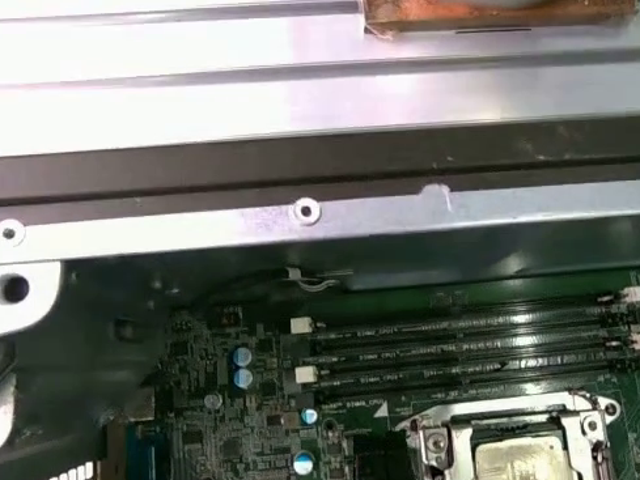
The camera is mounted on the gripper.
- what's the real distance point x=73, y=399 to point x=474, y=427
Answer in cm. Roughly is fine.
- Close to 16 cm.
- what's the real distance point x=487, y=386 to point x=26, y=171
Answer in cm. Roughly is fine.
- Close to 20 cm.
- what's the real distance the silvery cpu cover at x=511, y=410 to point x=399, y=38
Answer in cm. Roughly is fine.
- Close to 20 cm.
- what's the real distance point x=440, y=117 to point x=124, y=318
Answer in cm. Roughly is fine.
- Close to 20 cm.
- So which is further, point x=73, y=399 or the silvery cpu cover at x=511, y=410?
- The silvery cpu cover at x=511, y=410 is further away.
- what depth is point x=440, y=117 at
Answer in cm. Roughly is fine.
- 28 cm.
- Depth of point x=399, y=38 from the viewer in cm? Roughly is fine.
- That's 29 cm.
